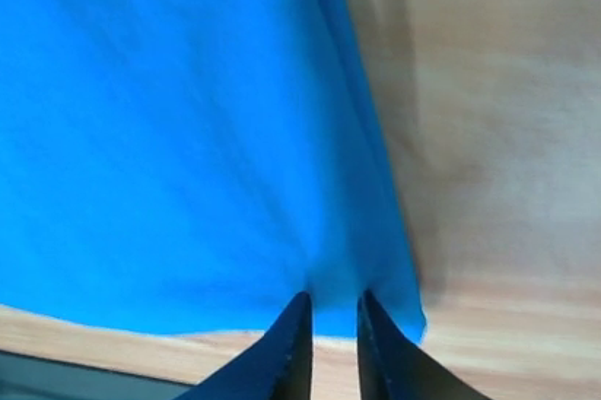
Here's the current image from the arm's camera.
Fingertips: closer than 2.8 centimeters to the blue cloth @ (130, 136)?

nope

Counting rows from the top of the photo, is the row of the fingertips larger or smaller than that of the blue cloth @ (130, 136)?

larger

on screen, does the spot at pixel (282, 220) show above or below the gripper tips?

above

